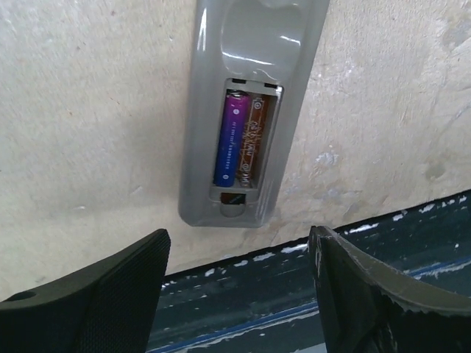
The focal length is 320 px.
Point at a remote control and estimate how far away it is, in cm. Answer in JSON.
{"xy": [201, 147], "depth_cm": 13.5}
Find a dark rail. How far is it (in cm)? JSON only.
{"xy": [458, 235], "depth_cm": 22.9}
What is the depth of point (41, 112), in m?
0.13
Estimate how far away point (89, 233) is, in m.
0.17
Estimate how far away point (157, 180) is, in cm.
16.0
